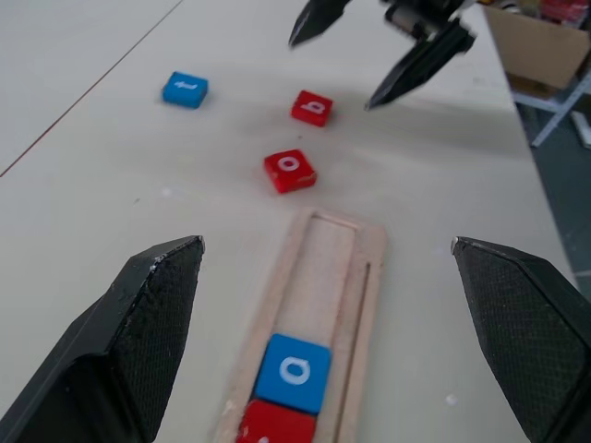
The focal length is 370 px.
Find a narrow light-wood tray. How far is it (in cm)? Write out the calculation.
Location: (320, 297)
Edges: (254, 323), (367, 341)
Size in pixels = √((367 − 254)² + (341 − 323)²) = 114 px
Real size ≈ 5.8 cm
Distance from the camera = focal length × real size ÷ size in pixels = 370 × 5.8 ÷ 114 = 18.8 cm
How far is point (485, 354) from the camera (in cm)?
8.7
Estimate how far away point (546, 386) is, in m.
0.065
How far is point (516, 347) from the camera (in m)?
0.074
